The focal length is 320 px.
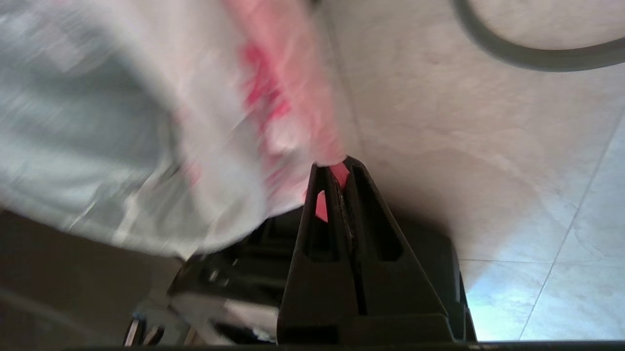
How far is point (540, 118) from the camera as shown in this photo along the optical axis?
1.242ft

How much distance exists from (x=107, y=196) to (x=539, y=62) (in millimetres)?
416

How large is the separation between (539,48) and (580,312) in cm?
67.8

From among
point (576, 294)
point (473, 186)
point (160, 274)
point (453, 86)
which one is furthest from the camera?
point (160, 274)

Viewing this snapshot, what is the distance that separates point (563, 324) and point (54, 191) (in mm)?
1017

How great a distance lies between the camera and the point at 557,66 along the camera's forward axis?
32.0 cm

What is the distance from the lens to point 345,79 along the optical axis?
400 mm

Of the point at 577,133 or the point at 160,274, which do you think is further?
the point at 160,274

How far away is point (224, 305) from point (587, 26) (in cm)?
49.3

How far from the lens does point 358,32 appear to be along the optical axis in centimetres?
35.2

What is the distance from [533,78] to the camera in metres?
0.346

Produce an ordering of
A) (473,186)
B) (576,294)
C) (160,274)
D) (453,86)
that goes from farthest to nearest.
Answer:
(160,274) → (576,294) → (473,186) → (453,86)

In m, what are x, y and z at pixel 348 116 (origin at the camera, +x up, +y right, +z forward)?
(0.086, 0.051, 0.443)

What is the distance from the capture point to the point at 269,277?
0.386 meters

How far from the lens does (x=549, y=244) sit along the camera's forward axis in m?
0.548

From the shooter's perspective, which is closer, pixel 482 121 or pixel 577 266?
pixel 482 121

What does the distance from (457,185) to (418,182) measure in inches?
2.38

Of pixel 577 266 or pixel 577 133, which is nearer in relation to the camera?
pixel 577 133

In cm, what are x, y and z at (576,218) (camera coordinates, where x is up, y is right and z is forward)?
(-6.5, 41.4, 48.7)

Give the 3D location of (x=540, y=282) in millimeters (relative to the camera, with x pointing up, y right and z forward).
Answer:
(-217, 471, 643)

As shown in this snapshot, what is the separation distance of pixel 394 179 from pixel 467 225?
172mm

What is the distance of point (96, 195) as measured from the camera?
0.699 feet

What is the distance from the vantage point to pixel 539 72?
1.114ft
